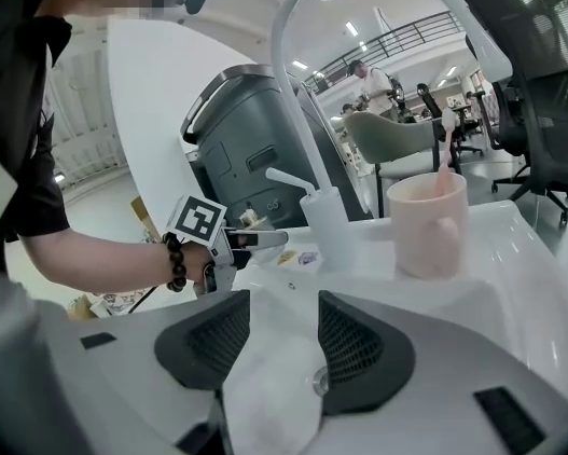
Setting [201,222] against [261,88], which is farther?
[261,88]

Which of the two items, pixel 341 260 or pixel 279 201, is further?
pixel 279 201

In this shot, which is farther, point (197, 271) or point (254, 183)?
point (254, 183)

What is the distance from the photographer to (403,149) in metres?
0.531

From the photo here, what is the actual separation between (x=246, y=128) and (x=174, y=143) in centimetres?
39.6

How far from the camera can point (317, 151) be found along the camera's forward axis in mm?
170

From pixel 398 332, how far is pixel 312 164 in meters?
0.171

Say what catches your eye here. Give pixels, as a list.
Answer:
- drain [319,380]

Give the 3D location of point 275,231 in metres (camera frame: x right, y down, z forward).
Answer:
(-0.014, 0.006, 0.273)

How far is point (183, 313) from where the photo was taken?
0.063 m

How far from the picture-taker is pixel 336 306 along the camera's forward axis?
76 mm

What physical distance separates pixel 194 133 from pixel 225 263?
0.639 metres

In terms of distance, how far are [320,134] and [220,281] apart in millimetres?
593

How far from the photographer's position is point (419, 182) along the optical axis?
0.146m

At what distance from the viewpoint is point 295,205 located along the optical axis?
1.714ft

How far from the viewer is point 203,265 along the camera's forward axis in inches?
9.37

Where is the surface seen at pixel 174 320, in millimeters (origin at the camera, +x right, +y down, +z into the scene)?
(-46, 40, 57)

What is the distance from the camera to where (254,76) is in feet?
1.212
